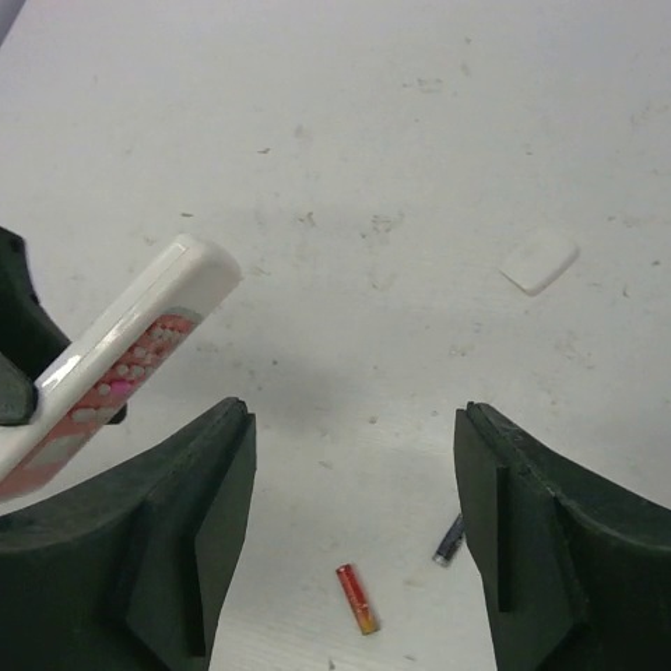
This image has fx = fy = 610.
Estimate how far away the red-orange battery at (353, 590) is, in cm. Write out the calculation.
Real span ≈ 4.3 cm
Edge pixels: (343, 565), (371, 632)
Span in the image = sqrt((371 - 343)^2 + (632 - 565)^2) = 73 px
Depth = focal length * real span / span in the image = 610 * 4.3 / 73 = 35.9 cm
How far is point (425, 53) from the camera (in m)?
0.542
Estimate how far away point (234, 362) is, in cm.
47.8
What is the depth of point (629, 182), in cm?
43.5
